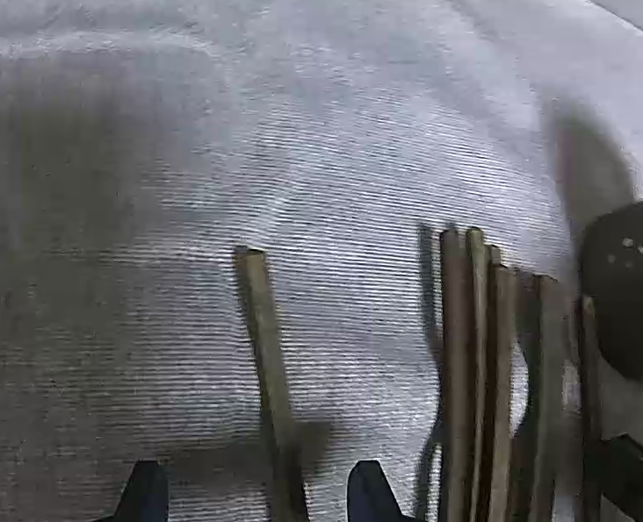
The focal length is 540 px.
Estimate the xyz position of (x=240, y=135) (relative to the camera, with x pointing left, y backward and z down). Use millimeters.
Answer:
(21, -143, -34)

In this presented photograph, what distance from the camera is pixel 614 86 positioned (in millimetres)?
257

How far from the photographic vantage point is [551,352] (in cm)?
16.7

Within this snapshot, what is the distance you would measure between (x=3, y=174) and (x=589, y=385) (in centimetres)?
19.3

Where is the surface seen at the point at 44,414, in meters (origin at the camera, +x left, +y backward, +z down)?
(0.060, -0.102, 0.032)

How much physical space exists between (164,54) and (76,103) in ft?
0.097

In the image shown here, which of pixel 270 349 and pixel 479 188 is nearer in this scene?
pixel 270 349

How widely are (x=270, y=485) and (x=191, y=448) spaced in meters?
0.021

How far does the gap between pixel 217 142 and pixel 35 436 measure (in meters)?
0.086

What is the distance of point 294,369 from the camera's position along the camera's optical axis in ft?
0.428

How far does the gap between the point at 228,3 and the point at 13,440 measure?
13.9 cm

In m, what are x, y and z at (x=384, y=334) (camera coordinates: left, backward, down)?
(-0.017, -0.145, 0.020)

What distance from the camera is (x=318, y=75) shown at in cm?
16.1

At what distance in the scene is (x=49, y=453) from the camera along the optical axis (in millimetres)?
100

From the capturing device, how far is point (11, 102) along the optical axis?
117mm

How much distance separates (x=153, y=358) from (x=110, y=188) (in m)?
0.043

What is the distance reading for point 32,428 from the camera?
10.0 centimetres

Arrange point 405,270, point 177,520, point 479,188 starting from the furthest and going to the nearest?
point 479,188, point 405,270, point 177,520

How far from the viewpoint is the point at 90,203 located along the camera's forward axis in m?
0.120

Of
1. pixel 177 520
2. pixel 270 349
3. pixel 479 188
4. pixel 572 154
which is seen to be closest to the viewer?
pixel 177 520

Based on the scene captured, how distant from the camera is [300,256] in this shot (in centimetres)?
14.0

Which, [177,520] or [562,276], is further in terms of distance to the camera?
[562,276]

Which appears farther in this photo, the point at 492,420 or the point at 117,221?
the point at 492,420
